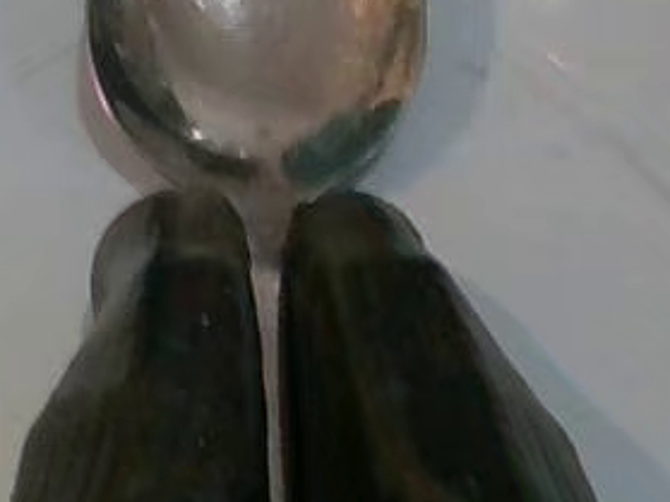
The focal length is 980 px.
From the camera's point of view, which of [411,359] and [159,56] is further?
[159,56]

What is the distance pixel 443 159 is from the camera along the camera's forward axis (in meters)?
0.120

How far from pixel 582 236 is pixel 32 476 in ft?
0.240

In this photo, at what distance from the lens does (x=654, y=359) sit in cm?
10.9

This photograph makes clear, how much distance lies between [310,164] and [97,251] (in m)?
0.028

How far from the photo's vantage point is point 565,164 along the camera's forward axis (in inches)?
4.78

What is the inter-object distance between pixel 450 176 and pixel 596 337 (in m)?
0.024

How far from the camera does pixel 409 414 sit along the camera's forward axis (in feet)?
0.219

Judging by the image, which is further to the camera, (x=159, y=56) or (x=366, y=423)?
(x=159, y=56)

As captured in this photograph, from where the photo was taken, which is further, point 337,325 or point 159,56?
point 159,56

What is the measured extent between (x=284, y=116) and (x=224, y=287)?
0.043 m

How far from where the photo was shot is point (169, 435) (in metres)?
0.063

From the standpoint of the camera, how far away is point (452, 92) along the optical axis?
4.90 inches

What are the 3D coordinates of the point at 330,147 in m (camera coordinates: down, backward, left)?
(-0.012, -0.118, 0.001)

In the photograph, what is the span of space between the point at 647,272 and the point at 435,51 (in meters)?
0.037

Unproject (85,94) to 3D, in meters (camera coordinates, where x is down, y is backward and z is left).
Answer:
(-0.020, -0.122, 0.032)

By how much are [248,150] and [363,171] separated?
0.57 inches

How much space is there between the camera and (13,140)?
4.65 inches

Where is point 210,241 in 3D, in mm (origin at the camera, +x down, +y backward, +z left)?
(-1, -87, 11)

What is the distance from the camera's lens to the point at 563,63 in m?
0.129

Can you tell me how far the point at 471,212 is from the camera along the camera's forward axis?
0.382ft
